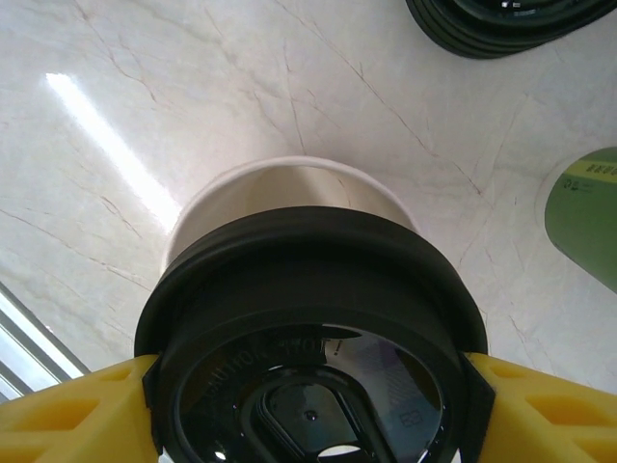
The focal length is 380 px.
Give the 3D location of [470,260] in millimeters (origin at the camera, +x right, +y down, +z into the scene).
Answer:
(105, 18, 237)

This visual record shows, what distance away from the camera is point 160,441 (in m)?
0.085

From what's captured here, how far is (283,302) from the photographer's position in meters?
0.069

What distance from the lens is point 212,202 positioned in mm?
202

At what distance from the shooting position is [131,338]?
0.252 m

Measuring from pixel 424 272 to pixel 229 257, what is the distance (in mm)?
42

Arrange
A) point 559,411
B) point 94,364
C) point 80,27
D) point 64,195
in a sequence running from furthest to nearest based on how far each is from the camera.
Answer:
point 94,364
point 64,195
point 80,27
point 559,411

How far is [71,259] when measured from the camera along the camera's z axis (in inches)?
9.28

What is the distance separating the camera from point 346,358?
7.8 centimetres

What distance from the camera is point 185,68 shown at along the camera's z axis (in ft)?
0.666

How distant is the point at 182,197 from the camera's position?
224 mm

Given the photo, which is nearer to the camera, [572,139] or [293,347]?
[293,347]

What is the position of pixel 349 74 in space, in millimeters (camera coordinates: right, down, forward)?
(25, -86, 204)

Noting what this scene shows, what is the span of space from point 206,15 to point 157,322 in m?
0.172

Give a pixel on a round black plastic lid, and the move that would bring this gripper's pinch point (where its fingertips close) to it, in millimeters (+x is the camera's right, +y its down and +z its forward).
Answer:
(308, 309), offset (-1, -21, -25)

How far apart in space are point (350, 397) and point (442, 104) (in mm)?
180

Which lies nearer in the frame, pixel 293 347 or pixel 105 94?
pixel 293 347
